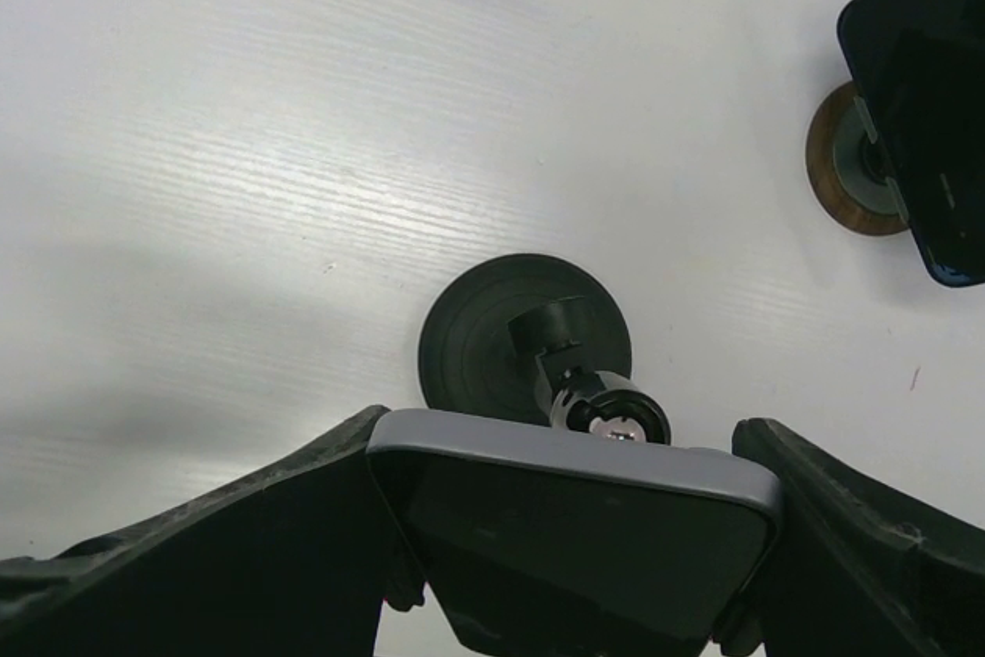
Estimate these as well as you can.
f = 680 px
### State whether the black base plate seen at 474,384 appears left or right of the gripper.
left

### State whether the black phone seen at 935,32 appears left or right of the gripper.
right

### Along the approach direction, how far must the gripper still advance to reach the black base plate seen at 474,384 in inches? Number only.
4.9

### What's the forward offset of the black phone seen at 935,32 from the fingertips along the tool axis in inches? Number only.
8.6

